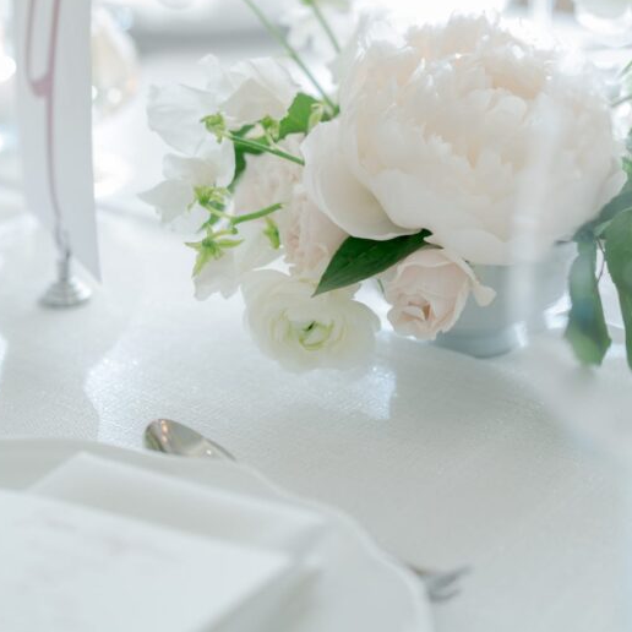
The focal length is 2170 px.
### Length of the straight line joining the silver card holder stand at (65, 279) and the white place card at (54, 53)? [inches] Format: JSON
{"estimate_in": 4.0}

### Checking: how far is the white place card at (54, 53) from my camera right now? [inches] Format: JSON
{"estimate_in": 37.4}

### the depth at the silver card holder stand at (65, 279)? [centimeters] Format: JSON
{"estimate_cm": 96.3}

